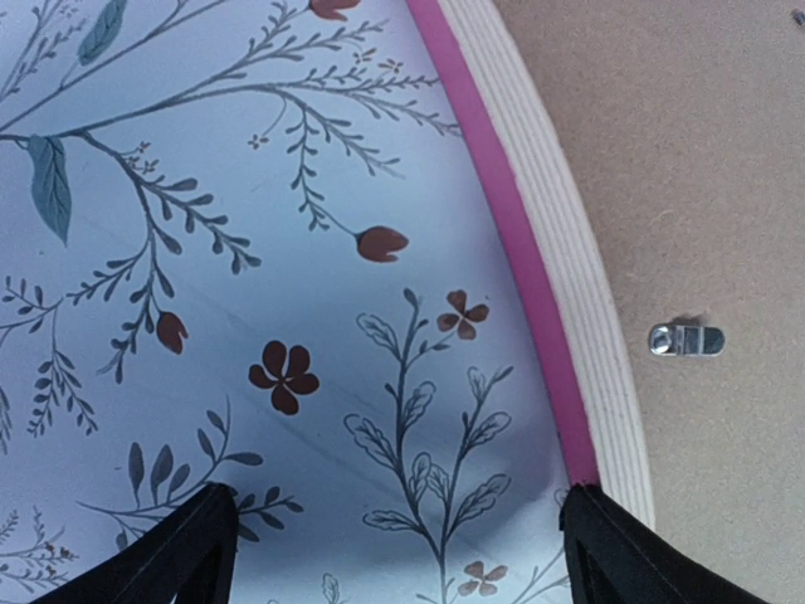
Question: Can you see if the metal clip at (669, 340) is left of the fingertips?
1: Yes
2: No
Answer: 2: No

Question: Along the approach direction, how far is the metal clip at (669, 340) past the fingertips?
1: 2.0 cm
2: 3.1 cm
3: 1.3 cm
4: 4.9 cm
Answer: 2: 3.1 cm

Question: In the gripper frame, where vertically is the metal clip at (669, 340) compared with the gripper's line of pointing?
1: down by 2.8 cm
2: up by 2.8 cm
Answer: 2: up by 2.8 cm

